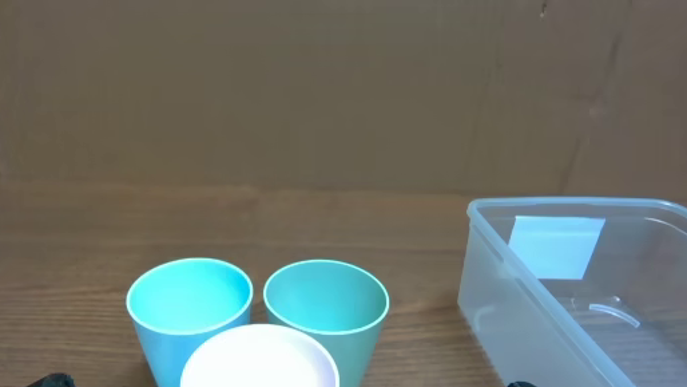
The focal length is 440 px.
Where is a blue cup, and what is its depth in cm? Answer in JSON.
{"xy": [190, 296], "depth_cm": 30.3}
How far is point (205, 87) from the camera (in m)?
0.55
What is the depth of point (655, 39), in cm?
51.3
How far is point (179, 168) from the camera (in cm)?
60.6
